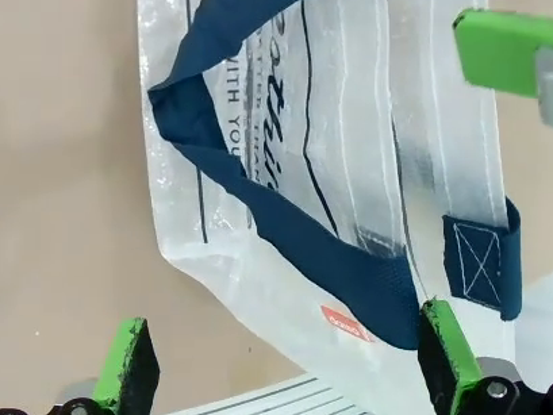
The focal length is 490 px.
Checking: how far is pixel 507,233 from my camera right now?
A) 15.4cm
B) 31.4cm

A

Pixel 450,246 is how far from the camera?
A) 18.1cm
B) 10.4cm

A

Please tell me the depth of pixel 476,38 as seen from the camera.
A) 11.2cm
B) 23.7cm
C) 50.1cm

A

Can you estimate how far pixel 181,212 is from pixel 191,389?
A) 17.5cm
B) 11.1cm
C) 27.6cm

A

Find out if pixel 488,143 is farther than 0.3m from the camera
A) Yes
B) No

B

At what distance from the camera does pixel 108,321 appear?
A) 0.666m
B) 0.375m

B

